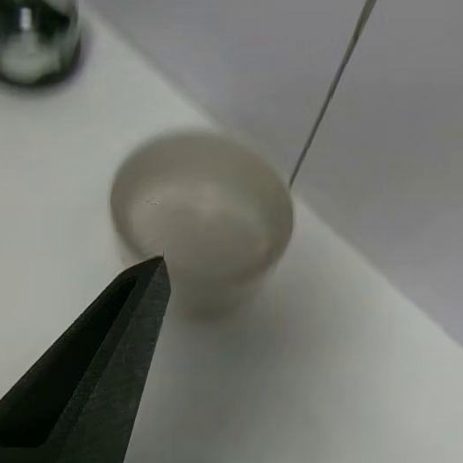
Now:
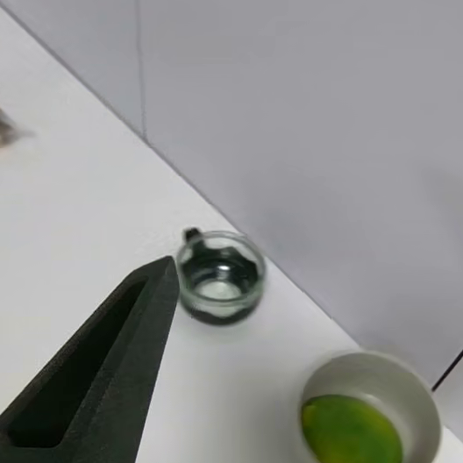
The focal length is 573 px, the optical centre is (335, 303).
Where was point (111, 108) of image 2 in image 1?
out of view
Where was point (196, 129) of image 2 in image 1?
out of view
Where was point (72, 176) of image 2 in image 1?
out of view
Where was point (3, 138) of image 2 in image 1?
out of view
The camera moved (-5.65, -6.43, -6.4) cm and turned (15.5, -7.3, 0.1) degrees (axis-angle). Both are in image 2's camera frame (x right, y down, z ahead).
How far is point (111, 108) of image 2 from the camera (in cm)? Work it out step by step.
Match in image 1: out of view, so can't triangulate
Depth ≈ 66.6 cm
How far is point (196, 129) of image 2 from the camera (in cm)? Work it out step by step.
Match in image 1: out of view, so can't triangulate
Depth ≈ 56.4 cm
